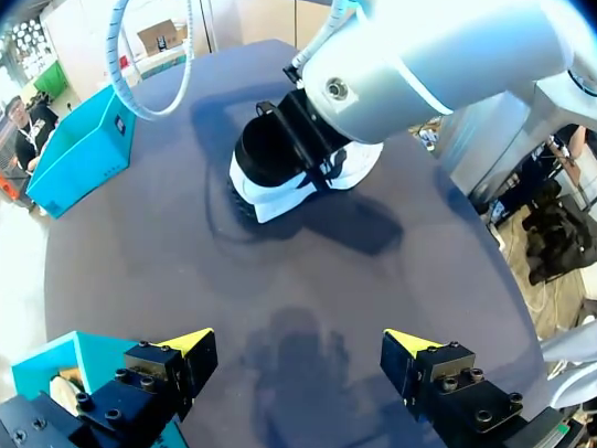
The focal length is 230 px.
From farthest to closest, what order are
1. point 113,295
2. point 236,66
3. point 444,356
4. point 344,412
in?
point 236,66, point 113,295, point 344,412, point 444,356

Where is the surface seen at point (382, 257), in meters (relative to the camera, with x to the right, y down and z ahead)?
(0.126, 0.049, 0.332)

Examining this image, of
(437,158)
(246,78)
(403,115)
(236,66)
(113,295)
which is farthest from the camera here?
(437,158)

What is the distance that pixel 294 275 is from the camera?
32.0 centimetres

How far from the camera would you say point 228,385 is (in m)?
0.242

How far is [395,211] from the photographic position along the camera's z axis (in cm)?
37.3

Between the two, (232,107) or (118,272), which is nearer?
(118,272)

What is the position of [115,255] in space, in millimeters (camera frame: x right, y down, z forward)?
(-340, 49, 333)

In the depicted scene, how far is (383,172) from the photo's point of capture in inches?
16.32

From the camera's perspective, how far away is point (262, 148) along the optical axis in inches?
7.89

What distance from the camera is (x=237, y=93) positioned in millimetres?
568

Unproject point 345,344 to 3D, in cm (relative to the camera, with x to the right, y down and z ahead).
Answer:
(6.2, 15.7, 27.2)

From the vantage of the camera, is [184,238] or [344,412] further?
[184,238]

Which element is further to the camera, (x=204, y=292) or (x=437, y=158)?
(x=437, y=158)

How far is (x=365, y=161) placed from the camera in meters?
0.376

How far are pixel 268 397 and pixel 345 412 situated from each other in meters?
0.104

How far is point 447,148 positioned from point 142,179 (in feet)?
2.975

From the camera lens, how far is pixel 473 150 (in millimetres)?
564

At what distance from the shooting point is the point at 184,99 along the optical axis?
57.5 cm

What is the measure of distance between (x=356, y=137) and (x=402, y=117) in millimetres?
39

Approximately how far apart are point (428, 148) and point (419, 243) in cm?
93.6

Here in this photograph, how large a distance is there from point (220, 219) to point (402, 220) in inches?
11.83

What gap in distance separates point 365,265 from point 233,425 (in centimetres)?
29.8
